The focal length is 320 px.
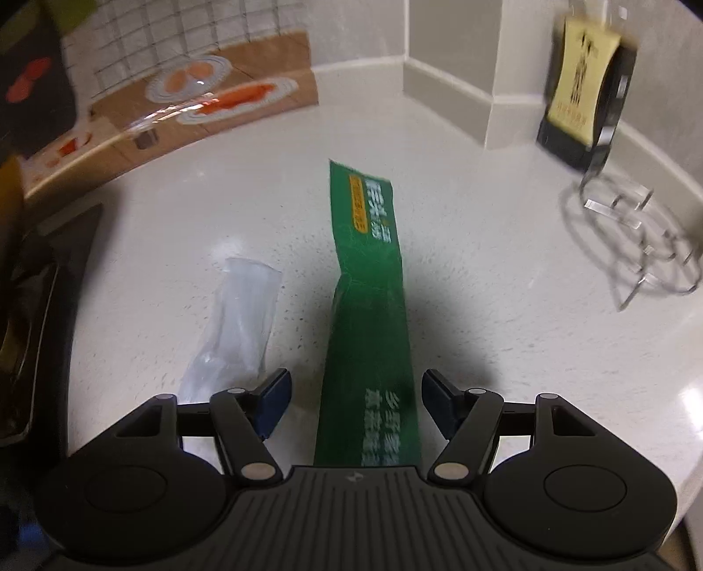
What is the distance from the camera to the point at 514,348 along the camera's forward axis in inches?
6.88

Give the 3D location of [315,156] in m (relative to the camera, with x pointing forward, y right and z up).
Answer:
(0.313, -0.040, 0.148)

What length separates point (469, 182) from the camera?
27.4 cm

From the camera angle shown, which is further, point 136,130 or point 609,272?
point 136,130

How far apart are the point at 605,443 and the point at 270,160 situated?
0.351 meters

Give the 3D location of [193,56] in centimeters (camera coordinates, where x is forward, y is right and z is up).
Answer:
(29.4, -20.3, 30.8)

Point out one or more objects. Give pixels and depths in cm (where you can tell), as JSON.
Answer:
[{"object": "white counter", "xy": [483, 263], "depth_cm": 21.5}, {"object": "wire trivet", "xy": [637, 245]}, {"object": "dark bottle", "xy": [585, 100], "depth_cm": 23.8}, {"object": "long green wrapper", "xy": [369, 316]}]

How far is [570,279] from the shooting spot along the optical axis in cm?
20.2

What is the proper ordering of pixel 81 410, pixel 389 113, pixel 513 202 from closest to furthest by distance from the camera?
1. pixel 81 410
2. pixel 513 202
3. pixel 389 113

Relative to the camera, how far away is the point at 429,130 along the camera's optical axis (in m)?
0.340

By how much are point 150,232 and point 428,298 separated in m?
0.259

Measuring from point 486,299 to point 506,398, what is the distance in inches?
2.60

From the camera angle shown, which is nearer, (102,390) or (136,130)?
(102,390)

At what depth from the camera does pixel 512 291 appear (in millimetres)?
199

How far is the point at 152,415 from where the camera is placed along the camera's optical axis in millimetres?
74

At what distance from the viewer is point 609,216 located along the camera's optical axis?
0.242 m

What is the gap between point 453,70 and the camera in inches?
12.73

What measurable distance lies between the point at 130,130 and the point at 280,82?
0.705 ft
